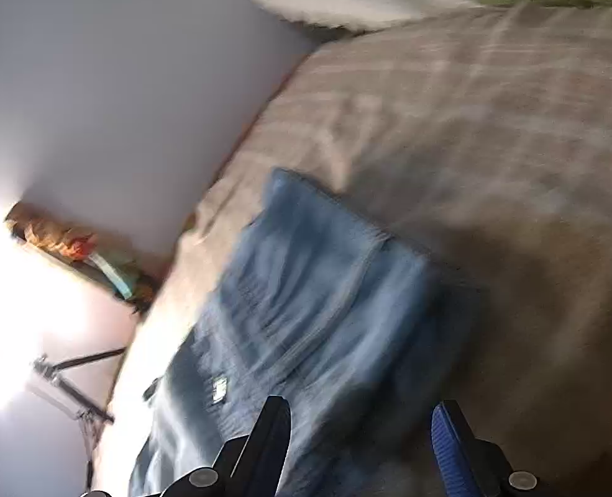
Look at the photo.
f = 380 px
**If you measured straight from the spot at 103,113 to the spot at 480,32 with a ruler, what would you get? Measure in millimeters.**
522 millimeters

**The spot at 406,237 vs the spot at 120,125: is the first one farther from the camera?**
no

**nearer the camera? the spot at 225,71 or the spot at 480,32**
the spot at 480,32

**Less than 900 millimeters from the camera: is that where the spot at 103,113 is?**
yes

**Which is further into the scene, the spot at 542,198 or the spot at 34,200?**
the spot at 34,200

